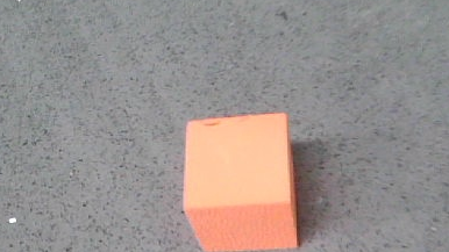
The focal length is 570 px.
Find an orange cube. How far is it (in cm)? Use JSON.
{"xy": [239, 179], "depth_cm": 31.5}
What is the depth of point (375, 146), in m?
0.386
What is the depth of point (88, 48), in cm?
46.7
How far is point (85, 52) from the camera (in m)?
0.464
